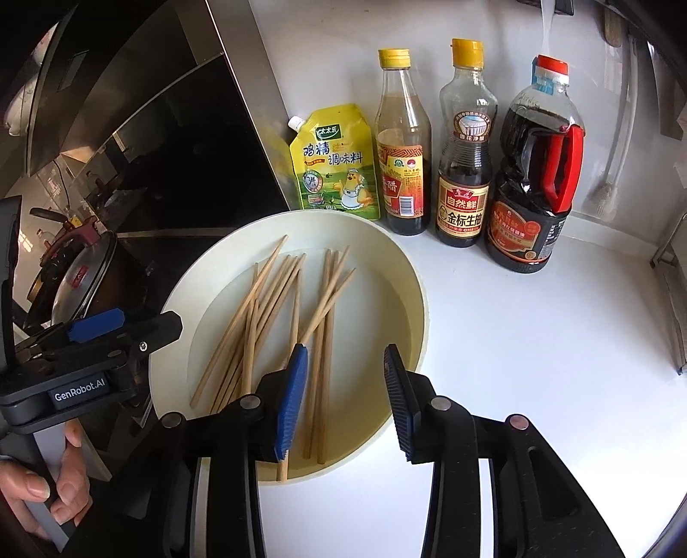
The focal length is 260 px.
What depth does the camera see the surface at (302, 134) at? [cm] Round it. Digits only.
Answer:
33
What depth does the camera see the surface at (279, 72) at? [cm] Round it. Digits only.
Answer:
26
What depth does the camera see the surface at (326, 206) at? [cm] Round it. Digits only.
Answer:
39
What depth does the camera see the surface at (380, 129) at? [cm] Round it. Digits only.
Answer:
25
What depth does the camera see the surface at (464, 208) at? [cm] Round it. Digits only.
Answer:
27
